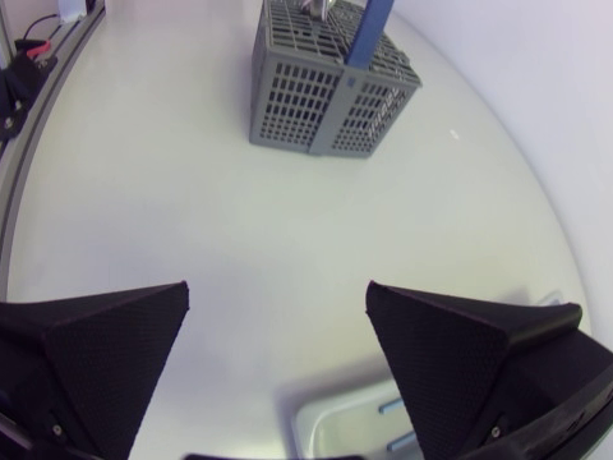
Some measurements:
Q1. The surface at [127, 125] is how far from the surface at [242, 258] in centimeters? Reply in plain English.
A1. That's roughly 20.1 cm.

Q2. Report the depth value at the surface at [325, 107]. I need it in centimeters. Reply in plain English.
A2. Maybe 25.2 cm.

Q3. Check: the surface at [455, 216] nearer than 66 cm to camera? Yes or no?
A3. Yes.

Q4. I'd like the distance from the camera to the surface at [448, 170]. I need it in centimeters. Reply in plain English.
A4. 38.0 cm.

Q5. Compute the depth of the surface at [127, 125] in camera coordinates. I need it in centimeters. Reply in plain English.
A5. Its depth is about 26.1 cm.

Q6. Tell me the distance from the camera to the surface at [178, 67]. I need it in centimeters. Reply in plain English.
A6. 32.9 cm or so.

